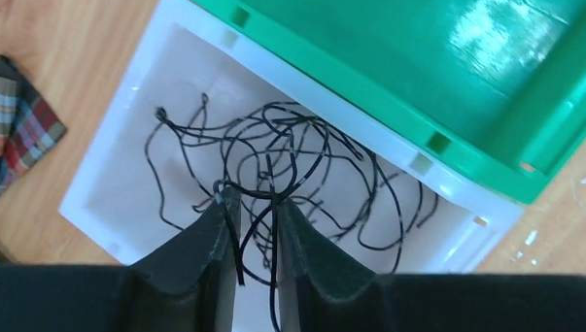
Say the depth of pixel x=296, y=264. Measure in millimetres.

85 millimetres.

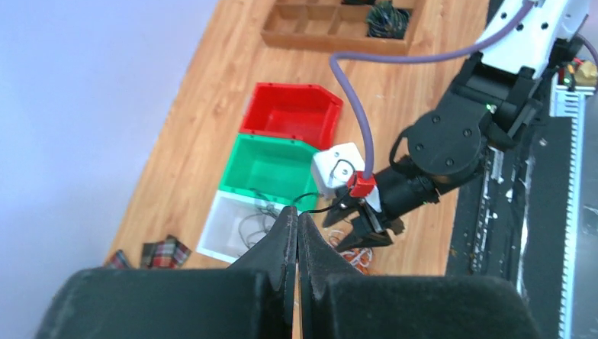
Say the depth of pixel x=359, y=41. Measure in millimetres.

695 millimetres.

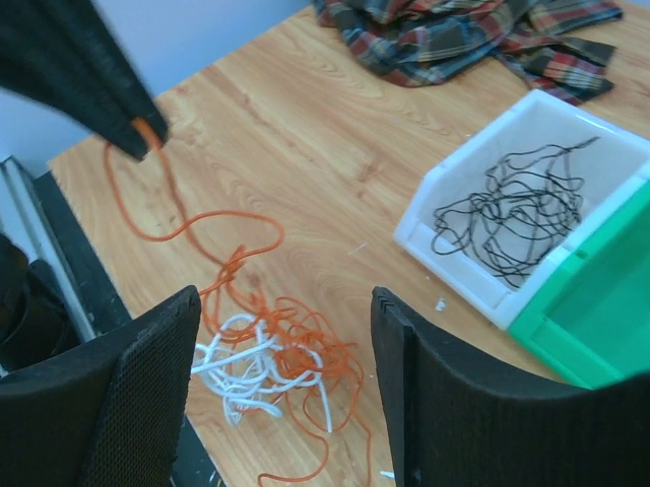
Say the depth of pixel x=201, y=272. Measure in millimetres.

434 millimetres.

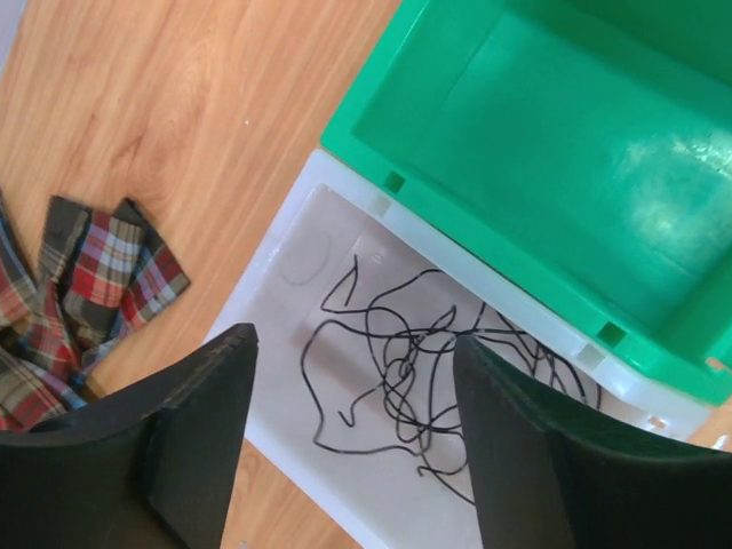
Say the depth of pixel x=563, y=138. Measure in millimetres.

230 millimetres.

